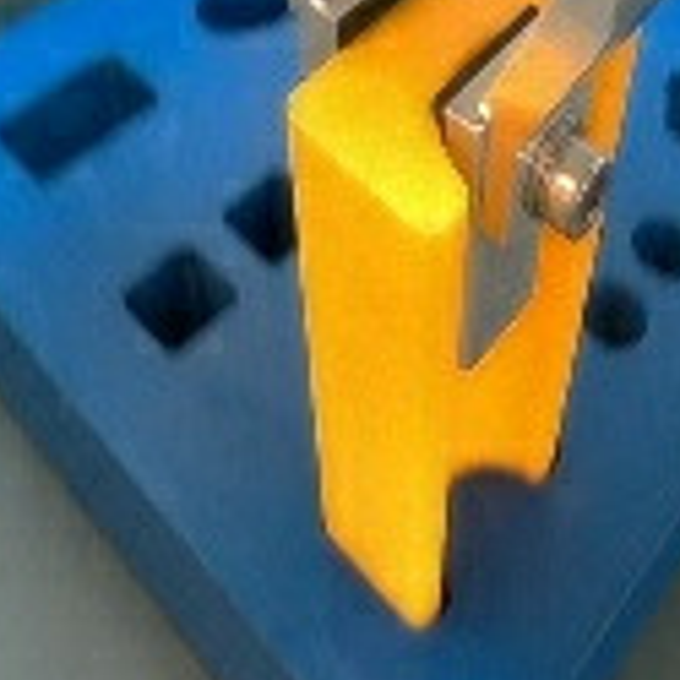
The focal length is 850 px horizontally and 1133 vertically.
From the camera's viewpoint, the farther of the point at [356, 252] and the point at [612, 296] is the point at [612, 296].
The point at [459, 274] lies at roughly 119 mm from the camera.
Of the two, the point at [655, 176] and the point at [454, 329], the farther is the point at [655, 176].
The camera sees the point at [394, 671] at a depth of 165 mm.
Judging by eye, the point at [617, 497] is 186 mm from the camera.
